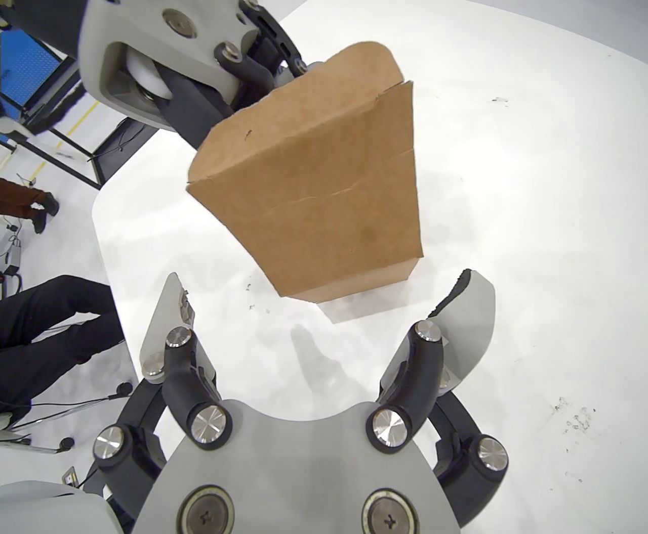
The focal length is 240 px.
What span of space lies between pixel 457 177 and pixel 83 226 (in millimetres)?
1979

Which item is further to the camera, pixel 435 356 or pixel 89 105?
pixel 89 105

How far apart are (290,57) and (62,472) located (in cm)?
187.0

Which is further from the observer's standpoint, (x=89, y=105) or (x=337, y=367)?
(x=89, y=105)

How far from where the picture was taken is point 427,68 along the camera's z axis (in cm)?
25.8

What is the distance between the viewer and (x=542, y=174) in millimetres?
183

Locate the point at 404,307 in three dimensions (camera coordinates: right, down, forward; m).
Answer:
(0.076, 0.038, 0.188)

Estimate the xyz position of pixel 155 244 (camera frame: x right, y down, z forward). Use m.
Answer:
(-0.190, -0.018, 0.305)

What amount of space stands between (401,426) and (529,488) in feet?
0.56

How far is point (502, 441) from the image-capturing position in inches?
5.57

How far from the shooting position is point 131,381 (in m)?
1.00

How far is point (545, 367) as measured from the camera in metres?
0.15

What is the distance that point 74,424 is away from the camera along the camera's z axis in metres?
1.09

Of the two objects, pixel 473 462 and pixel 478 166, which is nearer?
pixel 473 462

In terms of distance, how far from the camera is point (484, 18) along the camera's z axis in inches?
9.97

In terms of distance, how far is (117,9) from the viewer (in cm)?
6.0

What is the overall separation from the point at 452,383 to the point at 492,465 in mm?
25

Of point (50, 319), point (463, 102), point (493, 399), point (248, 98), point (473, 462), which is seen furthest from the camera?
point (50, 319)

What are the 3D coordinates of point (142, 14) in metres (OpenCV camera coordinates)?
(-0.049, -0.073, 0.066)

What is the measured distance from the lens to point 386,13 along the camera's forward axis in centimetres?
31.2

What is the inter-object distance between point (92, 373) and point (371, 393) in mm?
1467

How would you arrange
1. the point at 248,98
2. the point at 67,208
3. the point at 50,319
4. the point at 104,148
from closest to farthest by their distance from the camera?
the point at 248,98
the point at 50,319
the point at 104,148
the point at 67,208

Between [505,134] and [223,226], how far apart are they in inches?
11.79
